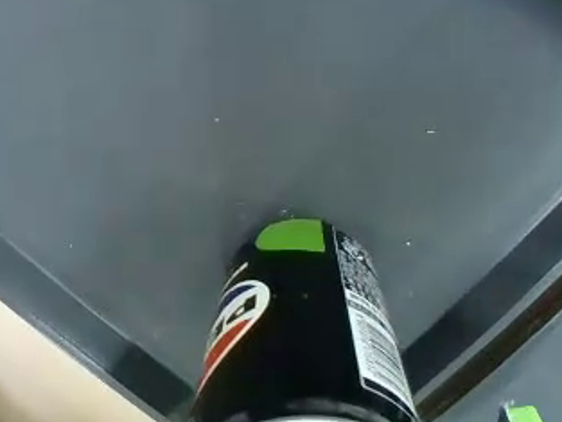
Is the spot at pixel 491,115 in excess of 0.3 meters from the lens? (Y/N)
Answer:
N.
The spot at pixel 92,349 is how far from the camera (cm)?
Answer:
22.7 centimeters.
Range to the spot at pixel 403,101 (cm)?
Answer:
20.2 centimeters.
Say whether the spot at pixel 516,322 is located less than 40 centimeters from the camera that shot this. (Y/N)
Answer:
Y.
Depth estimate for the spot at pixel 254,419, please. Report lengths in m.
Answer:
0.104 meters.
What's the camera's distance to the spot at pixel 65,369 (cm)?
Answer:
23.7 centimeters.
